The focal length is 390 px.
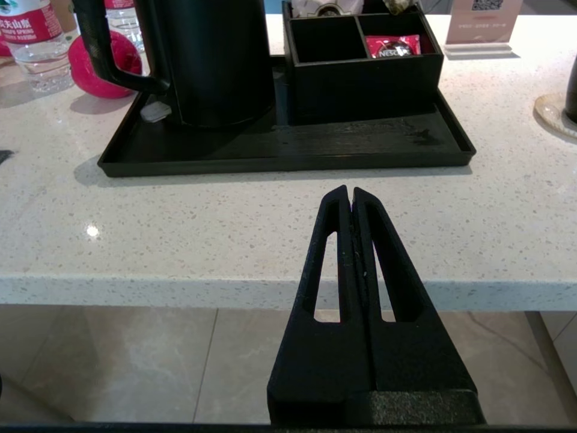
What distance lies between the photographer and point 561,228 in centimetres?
31.1

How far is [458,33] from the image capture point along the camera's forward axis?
57.1 cm

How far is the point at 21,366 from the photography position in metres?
1.160

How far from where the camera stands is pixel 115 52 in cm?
46.7

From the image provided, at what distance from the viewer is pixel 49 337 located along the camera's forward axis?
121.5cm

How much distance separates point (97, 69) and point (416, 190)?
0.309m

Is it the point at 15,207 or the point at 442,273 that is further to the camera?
the point at 15,207

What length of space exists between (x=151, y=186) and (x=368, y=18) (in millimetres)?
327

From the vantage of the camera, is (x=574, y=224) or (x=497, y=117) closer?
(x=574, y=224)

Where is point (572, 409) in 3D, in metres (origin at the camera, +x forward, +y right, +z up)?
(0.921, 0.722, -0.492)

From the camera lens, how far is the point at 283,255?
0.308 m

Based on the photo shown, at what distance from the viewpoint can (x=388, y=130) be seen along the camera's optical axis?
42.2 centimetres

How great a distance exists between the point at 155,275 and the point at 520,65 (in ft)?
1.762

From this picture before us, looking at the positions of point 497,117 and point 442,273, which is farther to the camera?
point 497,117

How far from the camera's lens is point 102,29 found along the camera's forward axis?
344 millimetres

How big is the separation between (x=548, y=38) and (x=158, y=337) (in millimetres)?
1182

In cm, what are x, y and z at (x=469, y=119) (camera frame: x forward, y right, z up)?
(43.0, 20.7, 11.0)
